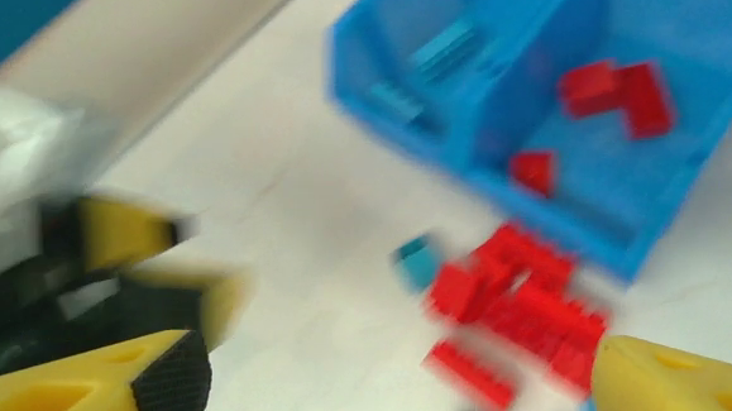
Question: How wide does the hand have to open to take the red lego seen at (488,387)? A rough figure will do.
Answer: Looks like 21 mm.

Question: What's the real length of the red lego seen at (488,387), longest dimension? A rough figure will do.
Answer: Roughly 64 mm.

Question: For this image, determine the depth of the red lego seen at (488,387). A rough figure will do.
Answer: I'd say 340 mm.

